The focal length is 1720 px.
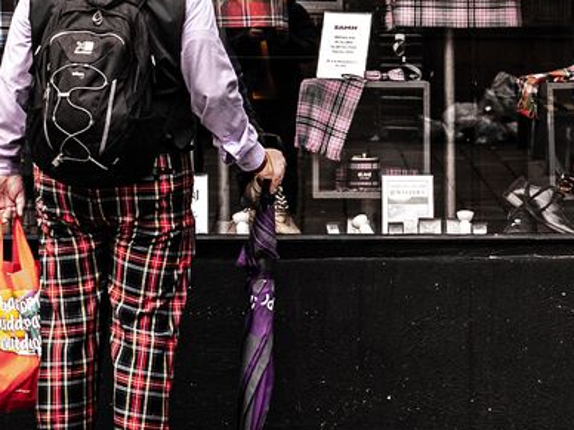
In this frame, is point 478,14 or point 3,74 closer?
point 3,74

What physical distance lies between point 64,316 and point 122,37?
905mm

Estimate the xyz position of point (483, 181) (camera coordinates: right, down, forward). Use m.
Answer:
(0.73, -0.13, 6.37)

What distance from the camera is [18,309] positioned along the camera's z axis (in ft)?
17.7

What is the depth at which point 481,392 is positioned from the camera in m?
6.02

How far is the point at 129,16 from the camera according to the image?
16.6 ft

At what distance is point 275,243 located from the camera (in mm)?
5606

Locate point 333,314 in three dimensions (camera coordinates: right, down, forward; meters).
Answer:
(0.16, 0.35, 6.03)

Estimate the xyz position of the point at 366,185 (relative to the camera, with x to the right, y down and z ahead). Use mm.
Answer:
(294, -110, 6397)

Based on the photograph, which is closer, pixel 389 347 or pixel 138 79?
pixel 138 79

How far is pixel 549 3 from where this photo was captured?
6.39m

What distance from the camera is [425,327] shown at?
237 inches

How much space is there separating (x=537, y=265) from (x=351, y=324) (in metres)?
0.69

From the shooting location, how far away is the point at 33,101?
5.13 meters

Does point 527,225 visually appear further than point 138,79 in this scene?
Yes

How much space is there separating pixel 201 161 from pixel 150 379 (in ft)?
3.40

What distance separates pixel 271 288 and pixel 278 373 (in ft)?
1.83

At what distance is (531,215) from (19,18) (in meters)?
2.07

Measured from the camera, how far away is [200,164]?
6054mm

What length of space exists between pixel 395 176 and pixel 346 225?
31cm

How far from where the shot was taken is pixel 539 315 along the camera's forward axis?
19.7 feet
